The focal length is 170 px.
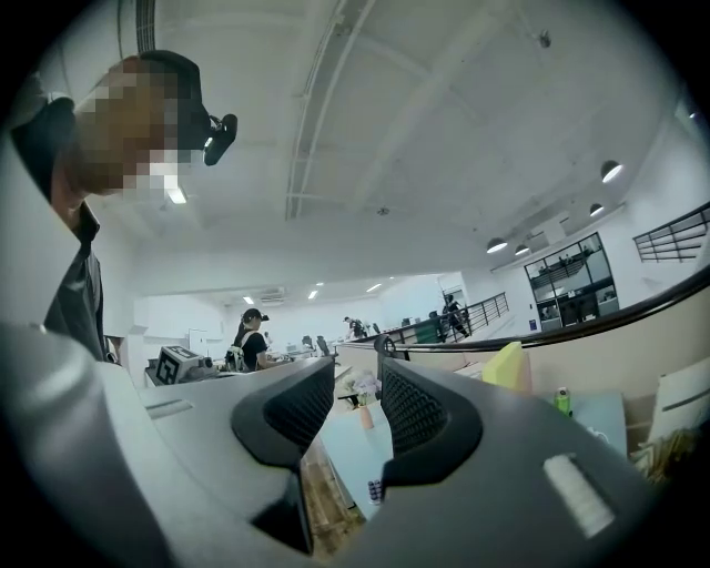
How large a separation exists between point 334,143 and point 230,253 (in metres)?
2.368

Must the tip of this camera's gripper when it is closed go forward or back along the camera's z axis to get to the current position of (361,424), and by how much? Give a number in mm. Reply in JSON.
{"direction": "forward", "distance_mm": 619}

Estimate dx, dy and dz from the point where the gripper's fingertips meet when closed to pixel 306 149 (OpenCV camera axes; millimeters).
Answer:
(-641, -1714, 1709)

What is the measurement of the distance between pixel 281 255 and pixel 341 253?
1110 mm

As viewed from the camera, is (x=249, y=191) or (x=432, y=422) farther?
(x=249, y=191)

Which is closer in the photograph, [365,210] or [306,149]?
[306,149]

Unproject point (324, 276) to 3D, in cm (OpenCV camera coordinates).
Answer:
(-57.9, -0.3, 296.9)

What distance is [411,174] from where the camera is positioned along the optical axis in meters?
2.716

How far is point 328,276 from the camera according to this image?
300.0 cm

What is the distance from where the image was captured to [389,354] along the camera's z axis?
1.214 metres

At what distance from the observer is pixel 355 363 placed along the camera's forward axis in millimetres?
2053

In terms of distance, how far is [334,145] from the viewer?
6.440ft

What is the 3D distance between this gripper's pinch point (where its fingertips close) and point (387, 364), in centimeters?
2.8

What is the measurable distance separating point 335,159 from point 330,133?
421 millimetres

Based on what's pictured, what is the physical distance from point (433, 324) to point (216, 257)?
4.755 metres

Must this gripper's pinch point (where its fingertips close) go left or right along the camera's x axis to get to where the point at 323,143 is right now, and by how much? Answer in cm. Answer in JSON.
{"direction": "left", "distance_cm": 44.3}

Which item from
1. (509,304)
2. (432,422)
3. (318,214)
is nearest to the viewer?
(432,422)

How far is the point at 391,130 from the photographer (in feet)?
6.057

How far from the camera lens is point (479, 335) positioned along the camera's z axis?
4.333m

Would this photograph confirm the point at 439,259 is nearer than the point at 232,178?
No

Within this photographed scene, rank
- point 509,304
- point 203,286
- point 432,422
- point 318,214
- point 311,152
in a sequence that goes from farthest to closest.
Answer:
point 509,304
point 318,214
point 203,286
point 311,152
point 432,422

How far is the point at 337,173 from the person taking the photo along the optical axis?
2449 millimetres

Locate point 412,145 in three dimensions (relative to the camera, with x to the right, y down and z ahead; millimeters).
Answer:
(863, -2041, 2140)

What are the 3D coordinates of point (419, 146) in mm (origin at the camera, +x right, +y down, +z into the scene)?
(1005, -2068, 2171)

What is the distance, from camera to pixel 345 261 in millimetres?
3202

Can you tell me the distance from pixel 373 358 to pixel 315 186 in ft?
8.925

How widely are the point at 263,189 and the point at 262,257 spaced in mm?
1122
